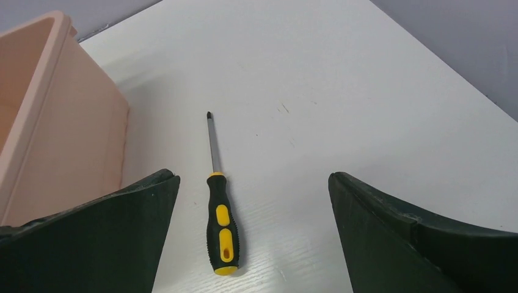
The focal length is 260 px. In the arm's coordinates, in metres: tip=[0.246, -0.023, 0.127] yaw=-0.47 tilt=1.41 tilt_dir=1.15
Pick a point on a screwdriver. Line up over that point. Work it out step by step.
Screwdriver: at (215, 192)
Going straight down, the gripper lands at: (289, 225)
Error right in the picture ≈ -0.070 m
Error up in the picture ≈ 0.035 m
Picture right, in the arm's axes = (cos(yaw), sin(yaw)) = (cos(-0.47), sin(-0.47)) = (0.892, -0.453)
Picture up, in the arm's axes = (-sin(yaw), cos(yaw)) = (0.453, 0.892)
Move = error right · picture right + error up · picture up = -0.070 · (0.892, -0.453) + 0.035 · (0.453, 0.892) = (-0.047, 0.063) m
Target = tip + move = (0.246, -0.023) + (-0.047, 0.063) = (0.199, 0.040) m
Length of the move = √((-0.047)² + 0.063²) = 0.079 m
Lined up before moving (within 0.02 m)? 0.079 ≥ 0.02, so no
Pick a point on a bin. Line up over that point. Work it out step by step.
Bin: at (73, 134)
Going straight down, the gripper lands at: (289, 225)
Error right in the picture ≈ -0.200 m
Error up in the picture ≈ 0.083 m
Picture right, in the arm's axes = (cos(yaw), sin(yaw)) = (cos(-0.47), sin(-0.47)) = (0.892, -0.453)
Picture up, in the arm's axes = (-sin(yaw), cos(yaw)) = (0.453, 0.892)
Move = error right · picture right + error up · picture up = -0.200 · (0.892, -0.453) + 0.083 · (0.453, 0.892) = (-0.141, 0.165) m
Target = tip + move = (0.246, -0.023) + (-0.141, 0.165) = (0.105, 0.142) m
Length of the move = √((-0.141)² + 0.165²) = 0.217 m
Lined up before moving (within 0.02 m)? 0.217 ≥ 0.02, so no
